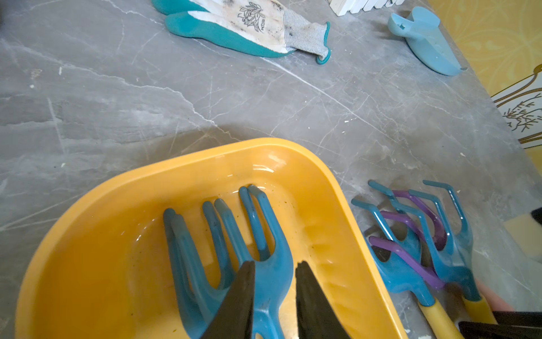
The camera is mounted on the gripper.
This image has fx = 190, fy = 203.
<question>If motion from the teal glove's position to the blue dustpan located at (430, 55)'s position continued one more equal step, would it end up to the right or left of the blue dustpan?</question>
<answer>Right</answer>
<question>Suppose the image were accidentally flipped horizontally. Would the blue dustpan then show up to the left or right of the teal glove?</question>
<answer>Left</answer>
